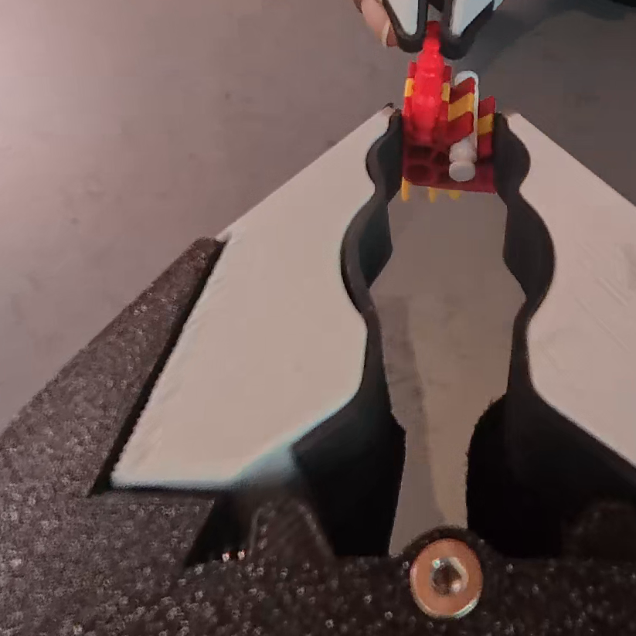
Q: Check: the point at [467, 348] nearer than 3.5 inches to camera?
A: No.
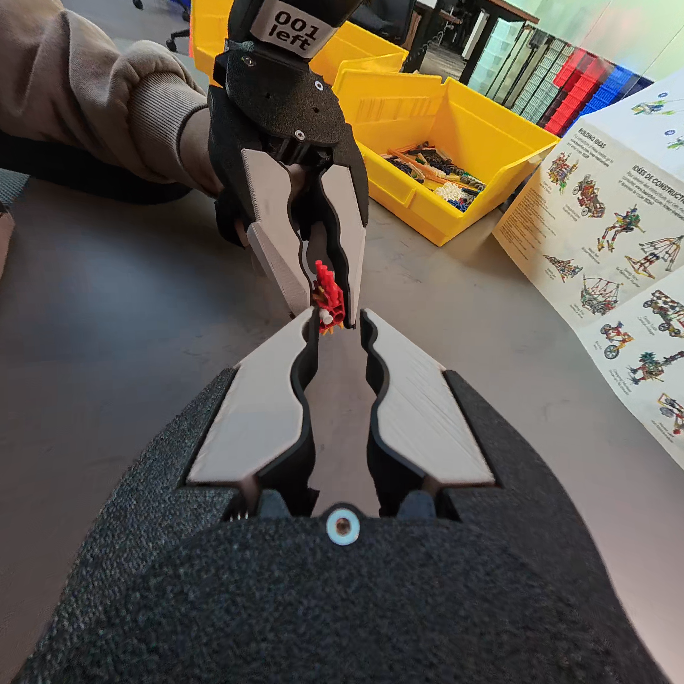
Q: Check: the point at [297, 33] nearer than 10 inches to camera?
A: Yes.
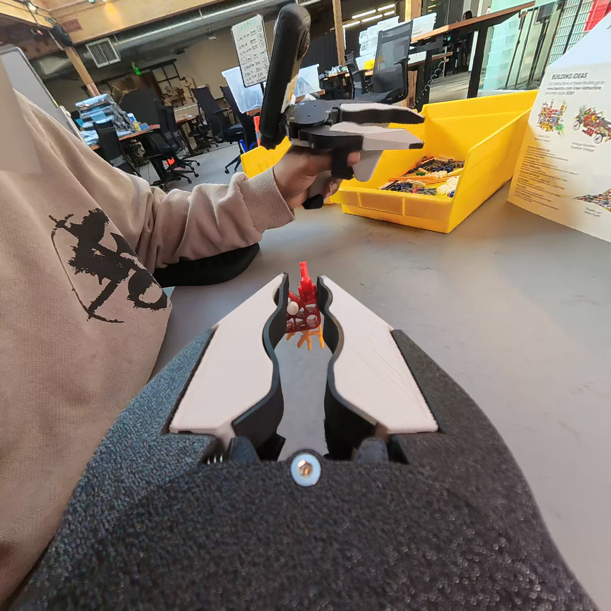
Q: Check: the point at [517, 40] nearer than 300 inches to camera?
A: Yes.
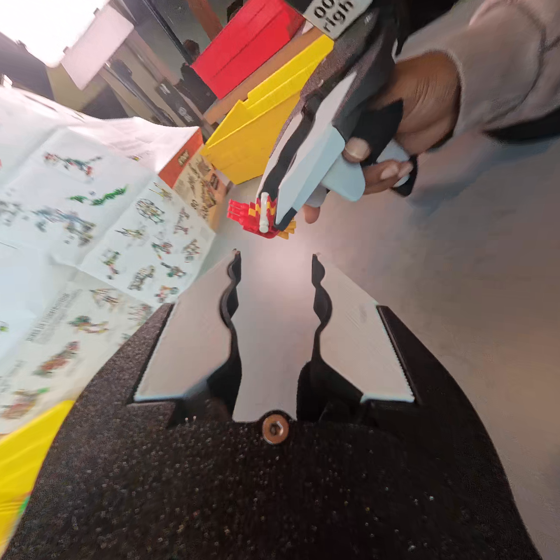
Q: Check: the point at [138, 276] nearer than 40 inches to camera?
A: Yes.
